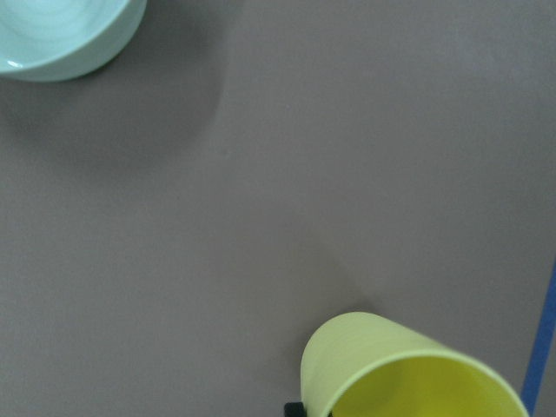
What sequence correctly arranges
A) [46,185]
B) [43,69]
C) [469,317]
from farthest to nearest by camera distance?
1. [469,317]
2. [46,185]
3. [43,69]

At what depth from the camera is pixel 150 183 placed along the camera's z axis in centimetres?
20.4

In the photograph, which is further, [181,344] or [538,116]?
[538,116]

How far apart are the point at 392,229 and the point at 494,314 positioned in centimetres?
7.4

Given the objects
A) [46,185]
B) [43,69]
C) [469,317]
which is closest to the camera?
[43,69]

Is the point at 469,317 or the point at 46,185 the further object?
the point at 469,317

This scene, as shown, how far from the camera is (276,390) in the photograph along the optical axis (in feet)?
0.684

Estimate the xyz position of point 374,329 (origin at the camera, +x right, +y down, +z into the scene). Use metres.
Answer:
(0.044, 0.054, 0.185)

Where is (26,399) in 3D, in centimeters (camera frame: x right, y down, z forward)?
(-12.3, 9.2, 19.6)

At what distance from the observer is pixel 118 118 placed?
0.667 feet

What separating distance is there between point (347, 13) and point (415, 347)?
0.171 metres

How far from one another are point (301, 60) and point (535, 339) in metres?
0.200

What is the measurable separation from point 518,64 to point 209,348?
0.750 ft

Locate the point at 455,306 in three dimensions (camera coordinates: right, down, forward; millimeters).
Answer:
(96, 52, 219)

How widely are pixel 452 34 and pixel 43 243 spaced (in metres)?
0.241

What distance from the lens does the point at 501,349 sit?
0.221 meters

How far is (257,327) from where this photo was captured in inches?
8.19

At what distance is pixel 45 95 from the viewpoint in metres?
0.200

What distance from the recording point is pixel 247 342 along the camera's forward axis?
0.207 meters

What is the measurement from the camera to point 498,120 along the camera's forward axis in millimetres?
224

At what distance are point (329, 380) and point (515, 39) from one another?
21.0 centimetres

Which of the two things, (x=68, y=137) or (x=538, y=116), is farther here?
(x=538, y=116)

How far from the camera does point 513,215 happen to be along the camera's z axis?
0.223m
